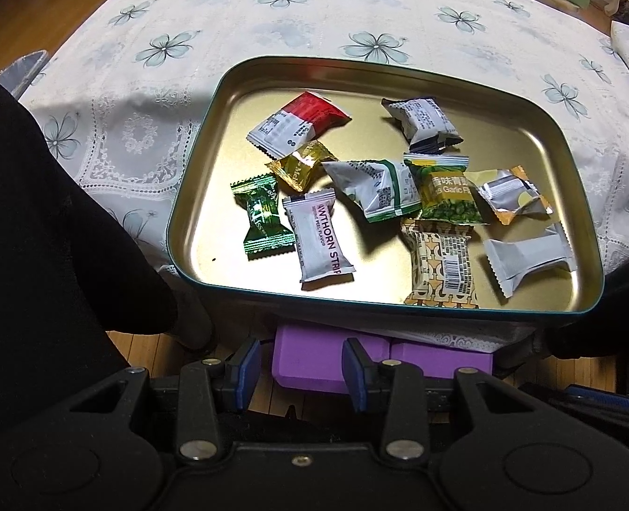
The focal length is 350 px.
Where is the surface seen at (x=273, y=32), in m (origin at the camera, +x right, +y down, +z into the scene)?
(-0.046, -0.263, 0.350)

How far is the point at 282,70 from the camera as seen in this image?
28.1cm

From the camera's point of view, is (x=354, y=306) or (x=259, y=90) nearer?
(x=354, y=306)

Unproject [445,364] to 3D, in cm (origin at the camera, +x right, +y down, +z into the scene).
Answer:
(8.6, 7.1, 21.0)

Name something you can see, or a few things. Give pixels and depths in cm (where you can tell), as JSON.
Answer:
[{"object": "shallow gold tin tray", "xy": [215, 236], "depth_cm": 24.0}, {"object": "green candy", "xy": [262, 214], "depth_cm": 23.0}, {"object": "flowered lace tablecloth", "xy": [205, 29]}, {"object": "red-and-white packet", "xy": [299, 120], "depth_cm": 26.5}, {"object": "white hawthorn strip", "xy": [318, 236], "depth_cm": 22.4}]

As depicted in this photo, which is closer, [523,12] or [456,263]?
[456,263]

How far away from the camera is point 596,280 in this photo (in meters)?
0.197

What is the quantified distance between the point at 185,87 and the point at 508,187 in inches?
12.33

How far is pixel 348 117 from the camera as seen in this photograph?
0.279m

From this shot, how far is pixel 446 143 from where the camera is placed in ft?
0.874

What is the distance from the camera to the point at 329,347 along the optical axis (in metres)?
0.215

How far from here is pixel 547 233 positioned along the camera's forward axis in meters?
0.225

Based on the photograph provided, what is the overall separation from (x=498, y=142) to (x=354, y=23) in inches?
9.06

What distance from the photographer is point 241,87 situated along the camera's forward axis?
0.284 metres

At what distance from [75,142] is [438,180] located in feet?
1.295

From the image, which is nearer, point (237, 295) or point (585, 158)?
point (237, 295)

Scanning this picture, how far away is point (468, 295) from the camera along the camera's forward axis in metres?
0.206

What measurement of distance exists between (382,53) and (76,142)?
367mm
